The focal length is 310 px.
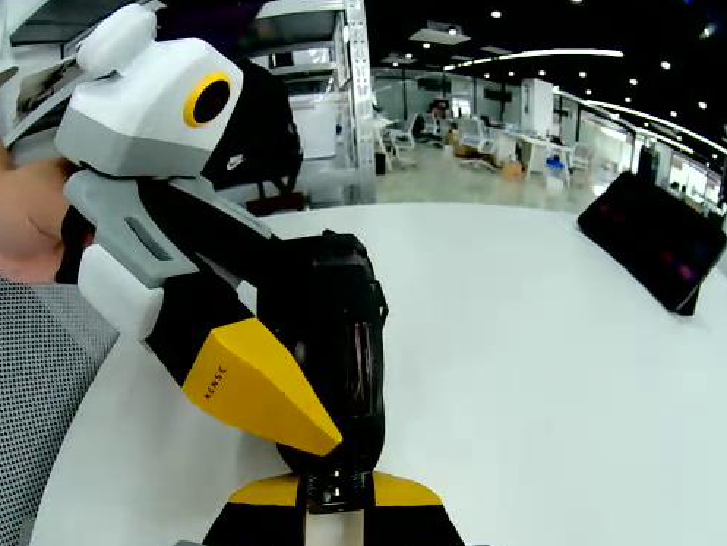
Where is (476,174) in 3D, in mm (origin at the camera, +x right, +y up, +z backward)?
(1493, 1332, -3796)

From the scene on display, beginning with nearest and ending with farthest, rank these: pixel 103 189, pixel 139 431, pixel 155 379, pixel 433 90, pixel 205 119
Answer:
1. pixel 103 189
2. pixel 205 119
3. pixel 139 431
4. pixel 155 379
5. pixel 433 90

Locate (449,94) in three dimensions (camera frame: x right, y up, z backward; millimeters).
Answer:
(1591, 3264, -4794)

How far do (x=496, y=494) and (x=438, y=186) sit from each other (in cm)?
341.2

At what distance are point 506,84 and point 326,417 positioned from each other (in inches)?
244.63

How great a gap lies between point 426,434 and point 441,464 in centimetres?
1.9

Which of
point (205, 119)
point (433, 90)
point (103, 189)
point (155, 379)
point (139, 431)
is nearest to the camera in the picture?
point (103, 189)

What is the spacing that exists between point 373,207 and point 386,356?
0.302m

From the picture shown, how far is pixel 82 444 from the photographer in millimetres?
113

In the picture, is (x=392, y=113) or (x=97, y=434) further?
(x=392, y=113)

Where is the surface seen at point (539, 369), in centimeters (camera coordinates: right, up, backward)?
(12.0, -6.0, -17.7)

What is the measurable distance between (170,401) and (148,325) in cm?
12.1

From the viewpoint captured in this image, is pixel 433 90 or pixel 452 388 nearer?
pixel 452 388

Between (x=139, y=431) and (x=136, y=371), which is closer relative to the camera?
(x=139, y=431)

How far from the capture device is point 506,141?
13.023ft

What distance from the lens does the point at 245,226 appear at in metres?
0.155

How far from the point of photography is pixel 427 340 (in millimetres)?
205

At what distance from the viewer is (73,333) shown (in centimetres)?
17.5

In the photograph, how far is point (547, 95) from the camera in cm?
392.1

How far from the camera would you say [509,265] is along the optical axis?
0.982 ft

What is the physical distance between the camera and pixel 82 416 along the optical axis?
5.21 inches

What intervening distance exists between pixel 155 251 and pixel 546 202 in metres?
3.733

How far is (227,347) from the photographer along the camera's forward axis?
0.250ft
